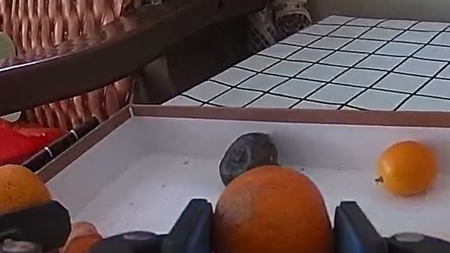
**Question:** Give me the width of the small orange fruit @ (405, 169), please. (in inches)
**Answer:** 1.5 inches, roughly.

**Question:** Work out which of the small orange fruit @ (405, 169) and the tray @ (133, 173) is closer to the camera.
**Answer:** The small orange fruit.

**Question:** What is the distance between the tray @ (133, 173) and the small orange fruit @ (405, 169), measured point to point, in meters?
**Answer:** Best guess: 0.220 meters.

